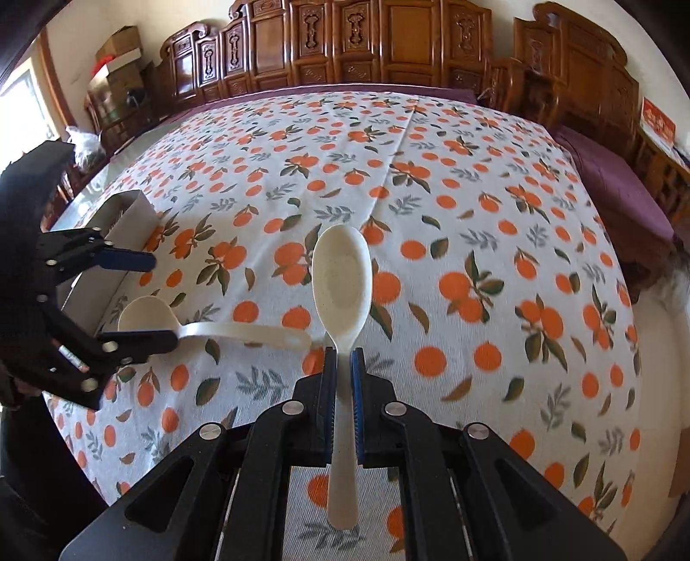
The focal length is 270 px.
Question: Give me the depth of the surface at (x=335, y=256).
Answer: 14.1 cm

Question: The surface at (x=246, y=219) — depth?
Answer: 25.8 cm

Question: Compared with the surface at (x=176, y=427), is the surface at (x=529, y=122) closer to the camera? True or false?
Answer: false

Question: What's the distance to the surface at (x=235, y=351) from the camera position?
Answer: 17.8 cm

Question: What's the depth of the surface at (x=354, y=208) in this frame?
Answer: 24.7 cm

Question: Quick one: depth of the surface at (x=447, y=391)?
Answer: 14.9 cm

